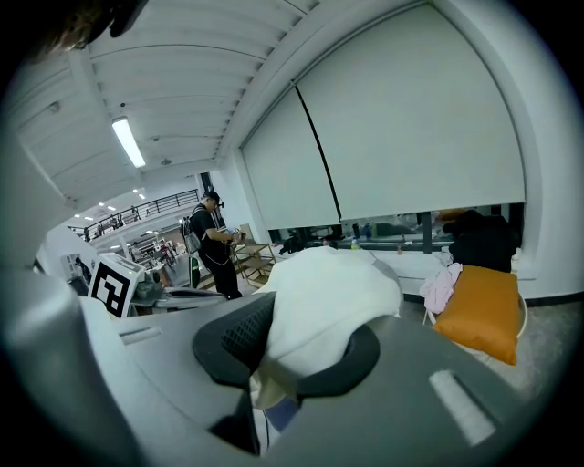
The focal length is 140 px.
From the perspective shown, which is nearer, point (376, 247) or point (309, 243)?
point (376, 247)

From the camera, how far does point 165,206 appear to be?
5.25 metres

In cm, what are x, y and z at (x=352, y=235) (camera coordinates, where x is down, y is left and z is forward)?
(5.6, -91.2, 200.7)

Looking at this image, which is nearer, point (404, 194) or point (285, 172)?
point (404, 194)

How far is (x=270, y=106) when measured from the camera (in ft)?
5.18

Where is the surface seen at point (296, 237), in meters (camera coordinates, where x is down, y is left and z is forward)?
(0.094, -0.056, 2.342)

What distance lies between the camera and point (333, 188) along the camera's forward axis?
145.2 cm

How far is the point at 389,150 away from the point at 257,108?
1864 mm

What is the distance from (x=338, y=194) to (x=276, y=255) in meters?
1.50

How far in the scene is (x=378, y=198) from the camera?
1.14 metres

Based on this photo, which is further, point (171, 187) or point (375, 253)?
point (171, 187)

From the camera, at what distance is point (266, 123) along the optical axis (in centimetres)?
179.1

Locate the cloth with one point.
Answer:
(322, 296)

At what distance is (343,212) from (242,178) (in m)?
2.12

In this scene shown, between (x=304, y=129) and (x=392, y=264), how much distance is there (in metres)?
1.74

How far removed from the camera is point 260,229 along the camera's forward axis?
9.240 feet

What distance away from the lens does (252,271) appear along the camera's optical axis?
2.71 metres

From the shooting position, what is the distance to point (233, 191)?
3012 mm
